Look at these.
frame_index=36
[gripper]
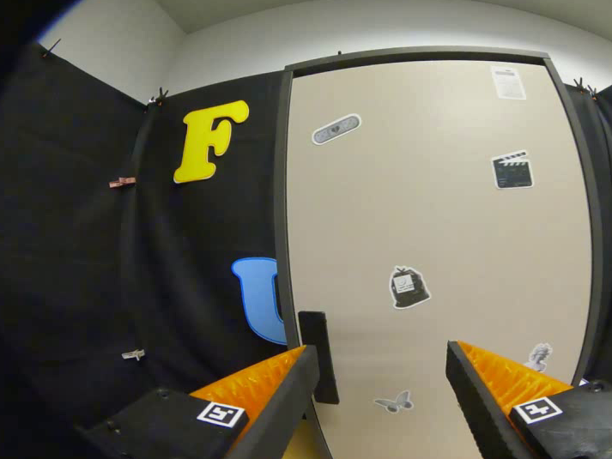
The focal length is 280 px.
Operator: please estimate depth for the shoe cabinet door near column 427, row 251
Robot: 11.0 in.
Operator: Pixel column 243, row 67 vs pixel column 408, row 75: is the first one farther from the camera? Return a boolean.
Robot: True
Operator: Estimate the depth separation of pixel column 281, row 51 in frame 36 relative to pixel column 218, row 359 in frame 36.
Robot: 7.1 in.
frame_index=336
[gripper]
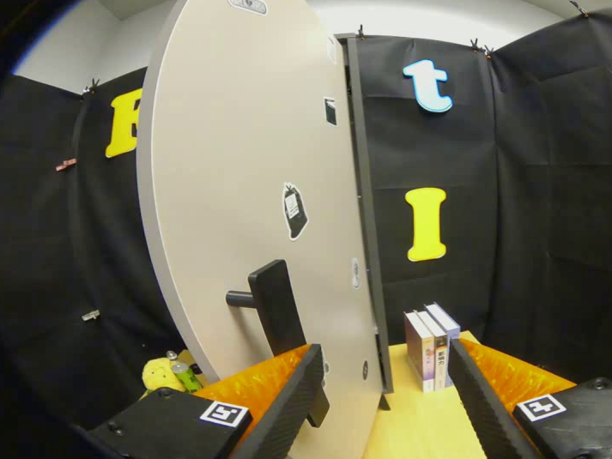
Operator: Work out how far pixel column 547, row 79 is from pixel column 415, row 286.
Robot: 41.0 in.
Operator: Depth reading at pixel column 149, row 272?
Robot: 36.7 in.
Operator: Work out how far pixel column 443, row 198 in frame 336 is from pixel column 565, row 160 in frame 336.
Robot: 19.0 in.
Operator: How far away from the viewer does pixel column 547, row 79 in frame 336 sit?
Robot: 21.5 in.
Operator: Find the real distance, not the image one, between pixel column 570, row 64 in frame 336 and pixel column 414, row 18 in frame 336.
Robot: 28.5 in.
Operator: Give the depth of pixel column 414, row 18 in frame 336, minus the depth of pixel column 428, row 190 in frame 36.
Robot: 21.7 in.
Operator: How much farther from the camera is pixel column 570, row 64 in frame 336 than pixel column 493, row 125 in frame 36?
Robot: 6.6 in.
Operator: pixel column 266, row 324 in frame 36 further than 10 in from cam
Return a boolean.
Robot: True
